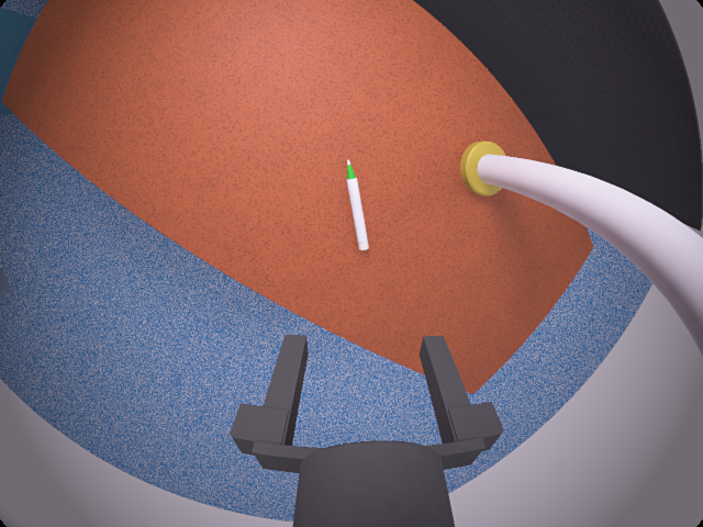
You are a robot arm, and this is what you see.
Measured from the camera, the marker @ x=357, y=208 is thirty-seven centimetres away.
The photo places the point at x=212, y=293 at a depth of one hundred twenty-four centimetres.
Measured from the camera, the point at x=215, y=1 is twenty-two centimetres away.
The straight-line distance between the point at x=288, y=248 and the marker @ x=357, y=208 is twelve centimetres.
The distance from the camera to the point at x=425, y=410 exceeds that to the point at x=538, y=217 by one hundred forty-six centimetres.
